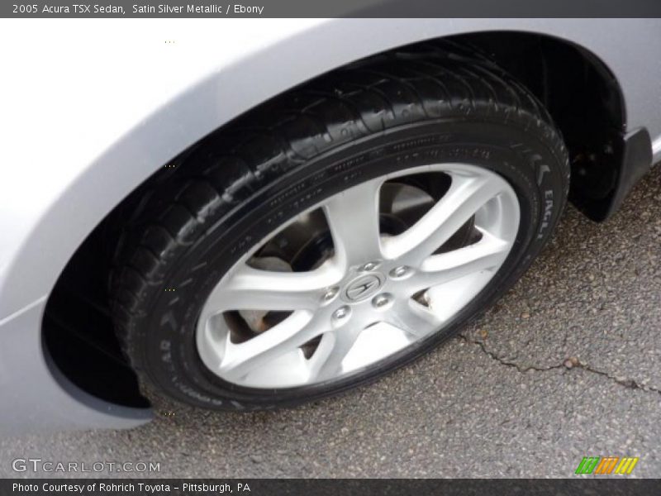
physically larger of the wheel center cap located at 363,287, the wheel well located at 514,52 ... wheel well
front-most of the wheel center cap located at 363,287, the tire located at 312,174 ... tire
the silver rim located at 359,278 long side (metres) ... 0.5
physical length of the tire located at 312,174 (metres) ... 0.6
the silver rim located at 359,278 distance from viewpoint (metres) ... 1.6
